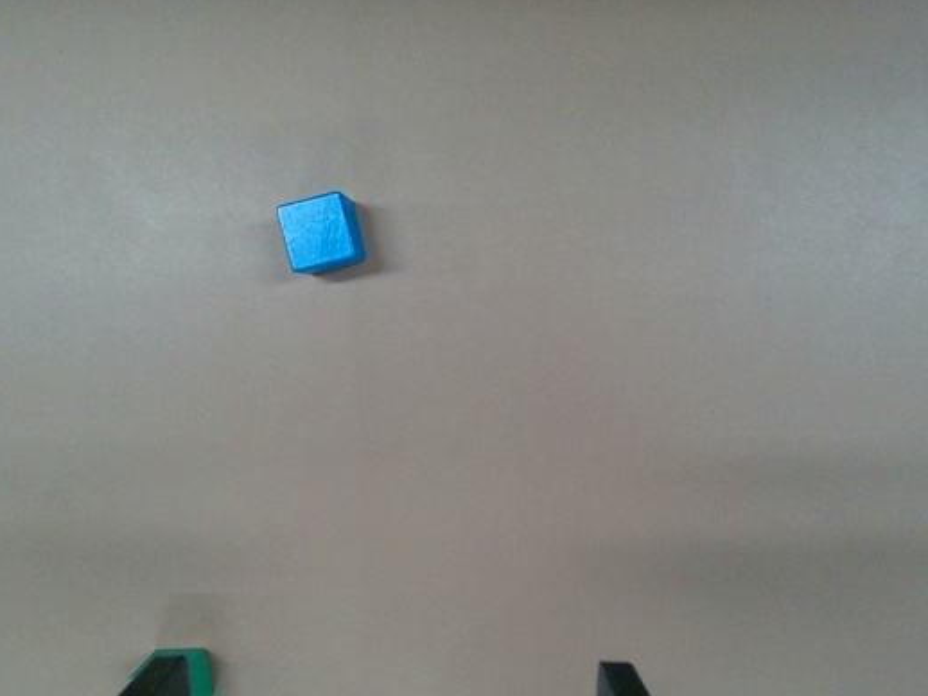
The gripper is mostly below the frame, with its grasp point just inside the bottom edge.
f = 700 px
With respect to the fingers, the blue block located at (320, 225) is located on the left.
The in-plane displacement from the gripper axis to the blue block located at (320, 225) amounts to 3.0 in left and 6.5 in up.
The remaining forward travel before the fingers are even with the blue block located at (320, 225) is 14.3 in.
